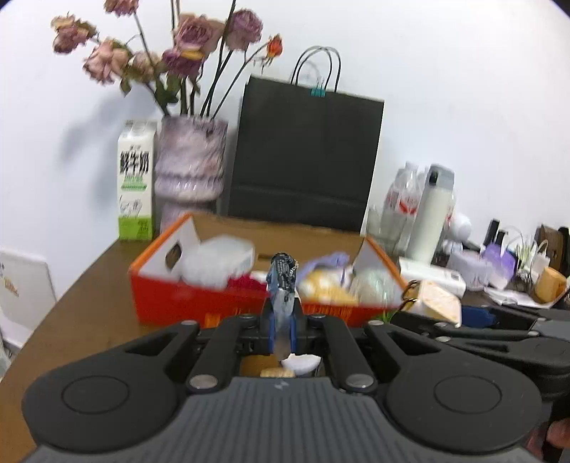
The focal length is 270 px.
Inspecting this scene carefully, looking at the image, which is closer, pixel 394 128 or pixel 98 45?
pixel 98 45

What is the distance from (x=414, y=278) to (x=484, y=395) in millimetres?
463

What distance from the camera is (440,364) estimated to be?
0.059 meters

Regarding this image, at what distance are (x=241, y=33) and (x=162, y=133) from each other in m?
0.220

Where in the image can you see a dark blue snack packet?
[283,281]

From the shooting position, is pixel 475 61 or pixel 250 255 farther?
pixel 475 61

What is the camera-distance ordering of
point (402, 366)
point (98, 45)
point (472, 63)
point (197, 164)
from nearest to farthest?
1. point (402, 366)
2. point (98, 45)
3. point (197, 164)
4. point (472, 63)

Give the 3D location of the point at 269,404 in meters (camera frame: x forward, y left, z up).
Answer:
(0.051, 0.003, -0.037)

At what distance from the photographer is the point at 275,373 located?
9.38 inches

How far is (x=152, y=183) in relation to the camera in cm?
45.5

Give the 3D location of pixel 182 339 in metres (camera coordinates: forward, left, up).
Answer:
(0.079, 0.033, -0.033)

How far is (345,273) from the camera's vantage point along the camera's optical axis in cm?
37.0

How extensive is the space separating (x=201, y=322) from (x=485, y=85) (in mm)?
915

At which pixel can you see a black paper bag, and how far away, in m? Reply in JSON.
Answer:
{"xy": [303, 157], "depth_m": 0.458}

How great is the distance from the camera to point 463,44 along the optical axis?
1.534 ft

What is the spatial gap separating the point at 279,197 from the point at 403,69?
0.447 metres

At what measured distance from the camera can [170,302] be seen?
0.257 meters

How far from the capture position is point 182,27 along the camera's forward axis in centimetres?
25.8

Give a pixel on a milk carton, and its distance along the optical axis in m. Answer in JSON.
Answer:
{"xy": [135, 182], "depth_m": 0.438}

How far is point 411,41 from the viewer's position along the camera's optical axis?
1.539 ft
